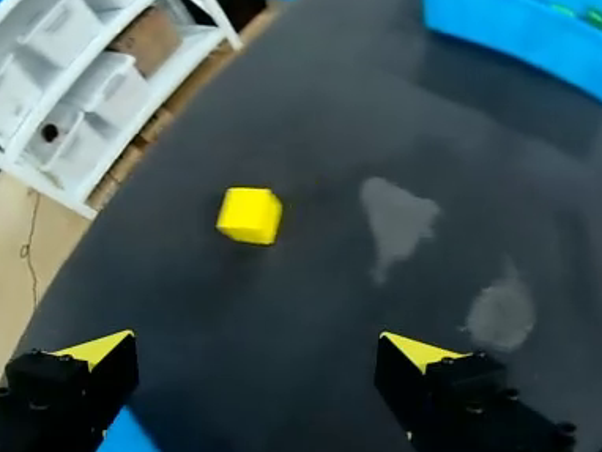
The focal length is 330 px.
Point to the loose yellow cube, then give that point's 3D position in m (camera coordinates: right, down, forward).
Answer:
[251,214], at (-0.034, -0.007, 0.224)

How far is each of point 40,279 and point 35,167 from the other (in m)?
0.63

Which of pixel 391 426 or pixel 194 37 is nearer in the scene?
pixel 391 426

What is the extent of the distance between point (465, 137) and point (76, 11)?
1.33m

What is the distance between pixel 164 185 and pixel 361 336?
22.2 cm

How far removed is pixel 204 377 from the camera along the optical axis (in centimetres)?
21.7

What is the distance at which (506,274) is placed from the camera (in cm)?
19.0

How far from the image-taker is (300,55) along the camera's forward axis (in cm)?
31.5

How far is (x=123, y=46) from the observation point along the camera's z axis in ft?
3.87

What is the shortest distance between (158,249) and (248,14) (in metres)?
1.73

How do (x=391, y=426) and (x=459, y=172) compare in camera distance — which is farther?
(x=459, y=172)

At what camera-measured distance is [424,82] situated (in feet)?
0.86

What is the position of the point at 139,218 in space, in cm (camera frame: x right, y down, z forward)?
(-15.3, -0.7, 29.0)

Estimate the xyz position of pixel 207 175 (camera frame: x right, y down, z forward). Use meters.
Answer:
(-0.083, -0.045, 0.286)

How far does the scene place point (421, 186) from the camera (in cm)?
22.9

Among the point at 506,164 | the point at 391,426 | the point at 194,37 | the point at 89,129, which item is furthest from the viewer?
the point at 194,37

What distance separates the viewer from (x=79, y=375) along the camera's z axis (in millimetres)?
64

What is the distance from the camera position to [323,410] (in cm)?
18.9
